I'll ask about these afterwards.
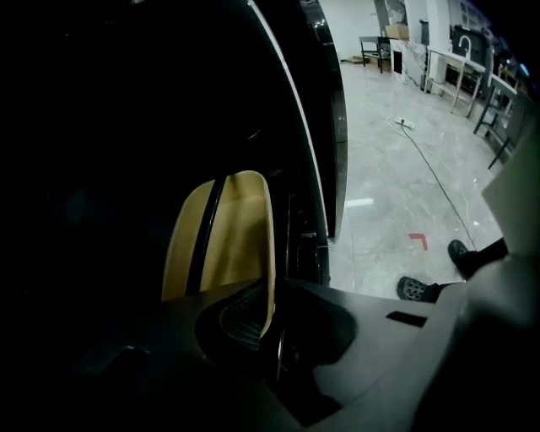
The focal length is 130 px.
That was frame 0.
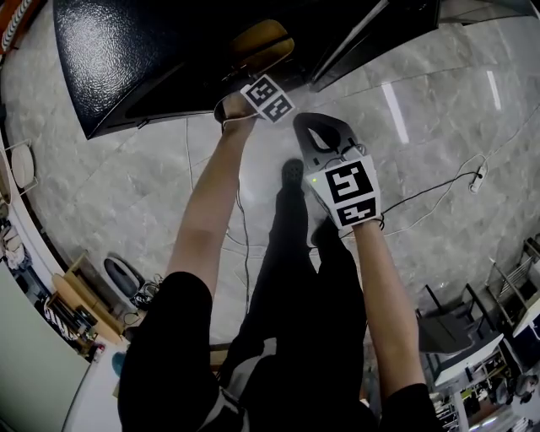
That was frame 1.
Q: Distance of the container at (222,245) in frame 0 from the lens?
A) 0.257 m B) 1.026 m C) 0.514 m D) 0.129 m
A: D
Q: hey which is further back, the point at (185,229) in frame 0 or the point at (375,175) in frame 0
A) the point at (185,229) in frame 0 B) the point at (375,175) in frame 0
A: B
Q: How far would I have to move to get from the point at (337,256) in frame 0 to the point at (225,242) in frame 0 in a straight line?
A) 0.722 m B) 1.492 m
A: A
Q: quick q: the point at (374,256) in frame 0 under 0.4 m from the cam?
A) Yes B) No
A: B
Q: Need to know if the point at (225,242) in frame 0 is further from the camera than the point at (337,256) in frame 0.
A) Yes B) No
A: B
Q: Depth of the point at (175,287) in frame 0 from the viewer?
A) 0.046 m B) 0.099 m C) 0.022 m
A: B
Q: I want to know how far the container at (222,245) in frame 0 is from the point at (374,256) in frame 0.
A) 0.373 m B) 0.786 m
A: B
